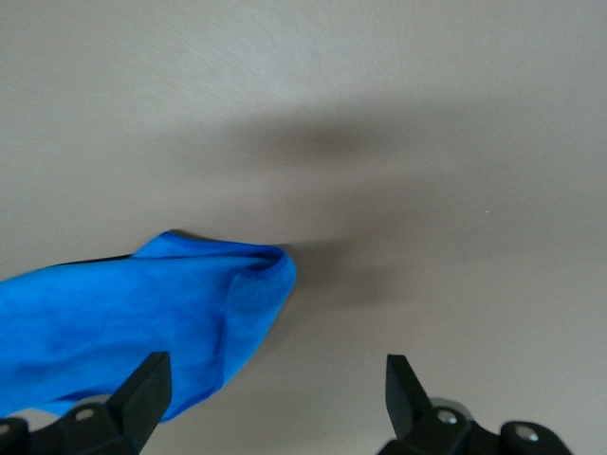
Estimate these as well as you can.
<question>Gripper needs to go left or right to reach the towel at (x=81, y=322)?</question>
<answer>Hmm, left.</answer>
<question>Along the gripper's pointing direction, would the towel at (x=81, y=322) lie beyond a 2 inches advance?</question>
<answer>Yep</answer>
